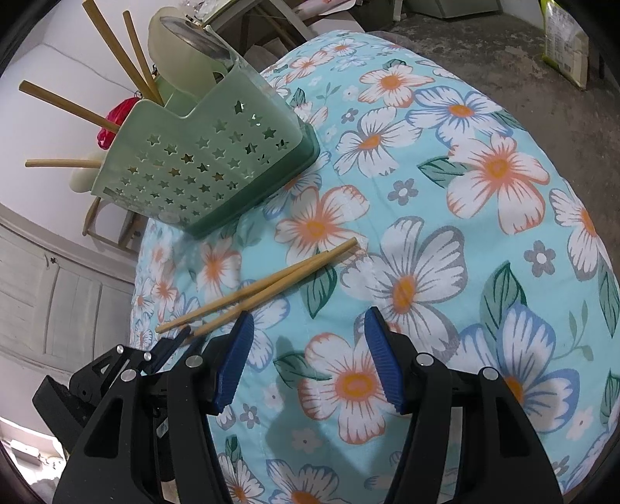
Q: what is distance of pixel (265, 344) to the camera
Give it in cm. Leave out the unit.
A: 14.8
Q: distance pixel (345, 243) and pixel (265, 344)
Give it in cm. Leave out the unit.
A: 8.3
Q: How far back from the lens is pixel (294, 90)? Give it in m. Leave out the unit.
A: 0.229
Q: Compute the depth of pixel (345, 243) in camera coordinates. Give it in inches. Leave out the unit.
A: 5.4
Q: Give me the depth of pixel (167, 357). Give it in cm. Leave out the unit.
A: 16.8
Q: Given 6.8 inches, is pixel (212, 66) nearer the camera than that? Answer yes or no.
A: yes
